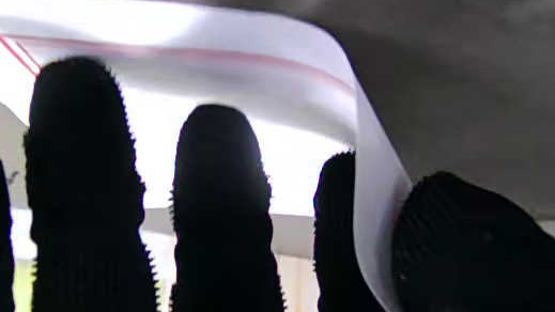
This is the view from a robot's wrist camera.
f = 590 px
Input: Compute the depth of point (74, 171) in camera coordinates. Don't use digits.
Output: nine centimetres
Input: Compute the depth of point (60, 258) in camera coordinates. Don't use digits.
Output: nine centimetres
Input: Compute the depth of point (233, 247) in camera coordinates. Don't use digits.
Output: ten centimetres
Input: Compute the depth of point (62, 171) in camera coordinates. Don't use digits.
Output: nine centimetres
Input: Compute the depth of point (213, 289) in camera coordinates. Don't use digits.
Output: ten centimetres
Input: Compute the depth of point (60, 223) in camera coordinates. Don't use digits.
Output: nine centimetres
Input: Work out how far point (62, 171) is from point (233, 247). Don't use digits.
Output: three centimetres
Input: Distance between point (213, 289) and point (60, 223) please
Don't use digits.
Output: three centimetres
